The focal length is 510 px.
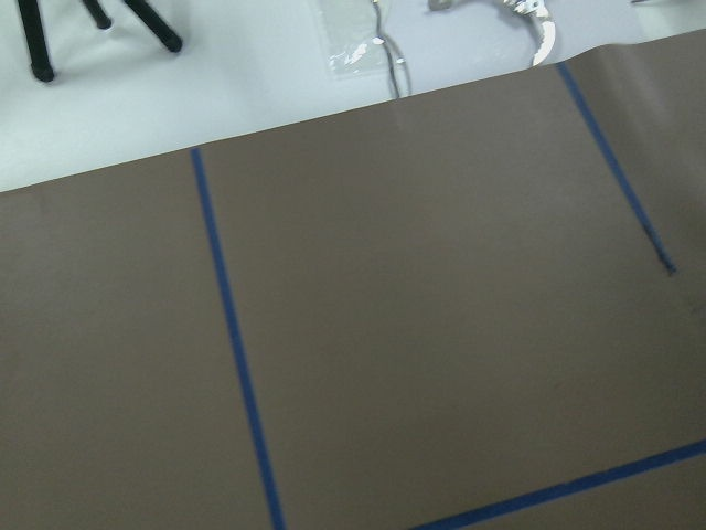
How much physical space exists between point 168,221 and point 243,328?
140 mm

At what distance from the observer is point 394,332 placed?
0.45 metres

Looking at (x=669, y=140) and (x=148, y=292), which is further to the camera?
(x=669, y=140)

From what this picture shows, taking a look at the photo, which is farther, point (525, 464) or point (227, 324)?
point (227, 324)

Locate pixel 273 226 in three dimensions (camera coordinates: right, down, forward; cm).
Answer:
(-7.6, -3.9, 48.4)

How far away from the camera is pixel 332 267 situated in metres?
0.47

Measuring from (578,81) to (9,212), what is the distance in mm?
610

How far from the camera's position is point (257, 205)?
19.40 inches

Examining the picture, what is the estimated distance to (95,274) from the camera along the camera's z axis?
18.55 inches

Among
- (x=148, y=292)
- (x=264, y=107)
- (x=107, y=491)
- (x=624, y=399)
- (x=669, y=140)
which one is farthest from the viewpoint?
(x=264, y=107)

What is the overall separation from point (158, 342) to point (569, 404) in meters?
0.35

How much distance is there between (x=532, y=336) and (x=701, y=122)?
310 millimetres

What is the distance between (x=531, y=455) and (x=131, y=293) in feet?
1.21

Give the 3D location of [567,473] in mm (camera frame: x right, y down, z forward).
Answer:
(172, 164, 411)

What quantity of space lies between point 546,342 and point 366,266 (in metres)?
0.17

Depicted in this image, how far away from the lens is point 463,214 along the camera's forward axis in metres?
0.49

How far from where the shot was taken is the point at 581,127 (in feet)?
1.77

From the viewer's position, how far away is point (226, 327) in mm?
457

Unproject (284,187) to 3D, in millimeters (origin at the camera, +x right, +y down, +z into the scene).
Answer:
(-68, -79, 502)

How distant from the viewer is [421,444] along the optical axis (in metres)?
0.41

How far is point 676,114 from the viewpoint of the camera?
1.764ft

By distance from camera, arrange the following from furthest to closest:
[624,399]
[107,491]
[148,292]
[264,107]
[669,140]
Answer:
[264,107], [669,140], [148,292], [624,399], [107,491]

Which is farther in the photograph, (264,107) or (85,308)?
(264,107)
